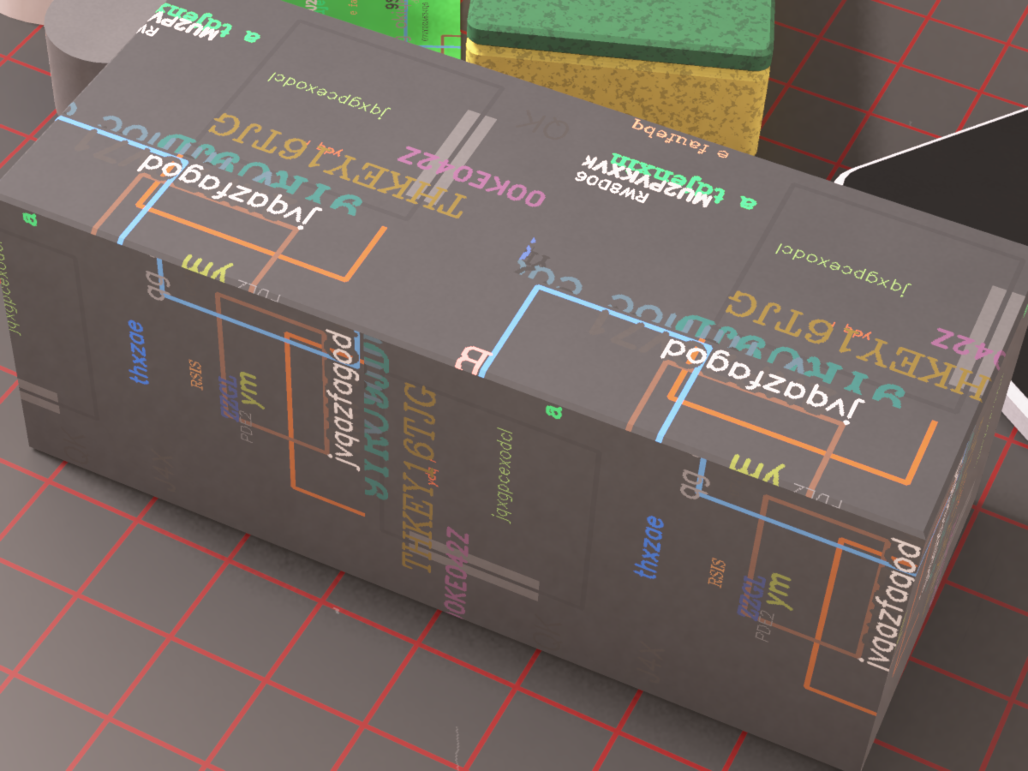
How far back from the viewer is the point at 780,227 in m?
0.400

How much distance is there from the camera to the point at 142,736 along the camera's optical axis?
0.404 meters

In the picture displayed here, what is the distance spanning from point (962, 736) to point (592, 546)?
79 mm

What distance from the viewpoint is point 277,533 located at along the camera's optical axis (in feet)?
1.412

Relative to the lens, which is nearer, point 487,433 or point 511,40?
point 487,433

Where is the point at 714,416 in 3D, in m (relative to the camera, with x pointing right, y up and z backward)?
(0.033, -0.005, -0.369)

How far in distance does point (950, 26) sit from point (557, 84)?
11.1 cm

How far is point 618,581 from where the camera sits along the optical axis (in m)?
0.395

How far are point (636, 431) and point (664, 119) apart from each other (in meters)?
0.155

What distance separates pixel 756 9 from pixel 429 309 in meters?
0.152

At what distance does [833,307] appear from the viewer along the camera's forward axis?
0.387 meters

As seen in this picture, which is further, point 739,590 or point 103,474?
point 103,474

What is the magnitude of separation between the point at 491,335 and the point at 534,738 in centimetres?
7.7

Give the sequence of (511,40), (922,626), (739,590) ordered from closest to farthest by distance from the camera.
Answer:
(739,590), (922,626), (511,40)

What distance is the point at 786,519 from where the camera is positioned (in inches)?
14.37

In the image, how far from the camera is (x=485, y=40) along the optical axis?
49.5cm

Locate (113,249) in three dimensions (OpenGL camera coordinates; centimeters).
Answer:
(-6.9, 2.3, -39.3)

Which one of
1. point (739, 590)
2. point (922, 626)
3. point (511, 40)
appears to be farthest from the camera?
point (511, 40)

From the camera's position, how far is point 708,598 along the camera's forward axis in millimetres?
388

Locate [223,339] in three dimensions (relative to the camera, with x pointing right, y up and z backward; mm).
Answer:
(-51, 8, -397)

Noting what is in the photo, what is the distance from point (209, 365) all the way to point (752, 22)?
0.526ft

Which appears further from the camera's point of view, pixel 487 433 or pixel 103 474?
pixel 103 474

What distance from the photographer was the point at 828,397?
373 millimetres
